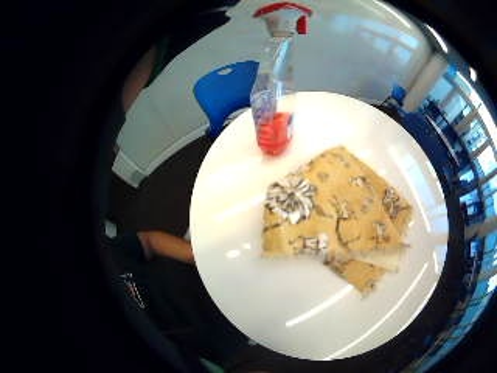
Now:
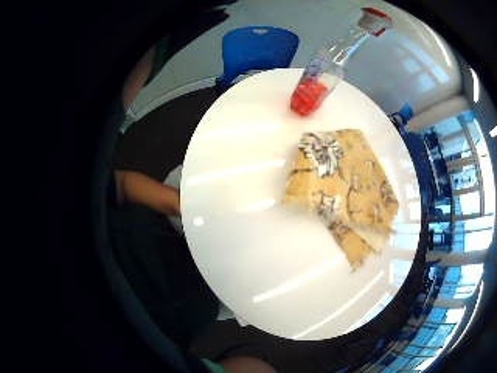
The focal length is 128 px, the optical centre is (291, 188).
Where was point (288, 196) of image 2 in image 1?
[264, 252]
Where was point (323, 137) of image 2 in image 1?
[289, 182]
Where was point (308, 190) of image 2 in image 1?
[282, 243]
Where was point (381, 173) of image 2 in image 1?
[378, 183]
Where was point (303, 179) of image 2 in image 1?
[274, 235]
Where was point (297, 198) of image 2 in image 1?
[273, 252]
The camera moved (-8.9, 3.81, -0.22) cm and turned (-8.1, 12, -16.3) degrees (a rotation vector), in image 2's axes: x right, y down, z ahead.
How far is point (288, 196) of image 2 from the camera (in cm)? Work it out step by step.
Match in image 1: (264, 252)
Lens distortion: too large to triangulate
Depth by eye ~ 17.0 cm
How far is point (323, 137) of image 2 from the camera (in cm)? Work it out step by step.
Match in image 1: (289, 182)
Lens distortion: small
Without the rotation = (289, 182) rotated by (8.1, -12, 16.3) degrees = (266, 159)
Shift in x = 266 - 323 = -57 px
Pixels from centre = 266 - 291 = -25 px
Depth = (focal length * move right - pixels from centre * move ahead) / shift = (128 * (-8.9) - (-25) * (-0.22)) / (-57) = (-1139.2 - 5.5) / (-57) = -1144.7 / (-57) = 20.1 cm
